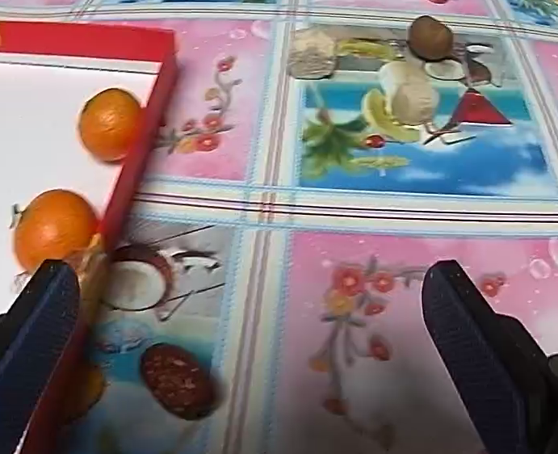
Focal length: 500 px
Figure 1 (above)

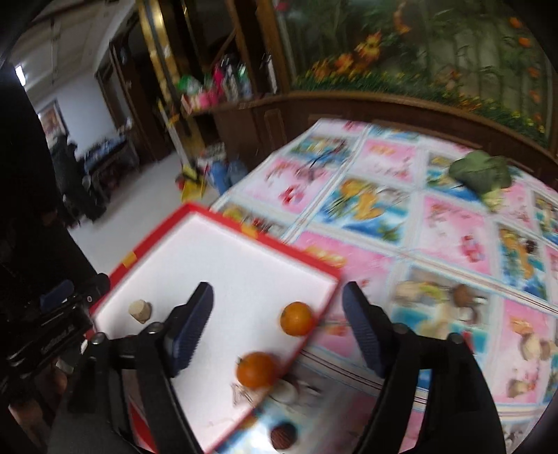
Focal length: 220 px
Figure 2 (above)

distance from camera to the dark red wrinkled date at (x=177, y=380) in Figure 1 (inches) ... 5.8
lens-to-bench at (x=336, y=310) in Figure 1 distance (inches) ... 7.0
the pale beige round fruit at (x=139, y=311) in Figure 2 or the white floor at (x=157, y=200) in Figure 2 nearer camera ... pale beige round fruit
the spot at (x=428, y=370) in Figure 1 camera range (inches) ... 6.5
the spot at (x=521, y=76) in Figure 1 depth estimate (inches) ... 10.0
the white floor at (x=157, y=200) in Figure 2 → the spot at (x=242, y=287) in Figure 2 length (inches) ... 91.5
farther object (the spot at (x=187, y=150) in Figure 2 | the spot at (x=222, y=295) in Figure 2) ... spot at (x=187, y=150) in Figure 2
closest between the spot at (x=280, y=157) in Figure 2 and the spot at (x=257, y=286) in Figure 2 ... spot at (x=257, y=286) in Figure 2
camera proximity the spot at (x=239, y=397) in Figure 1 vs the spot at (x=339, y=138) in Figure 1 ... spot at (x=239, y=397) in Figure 1
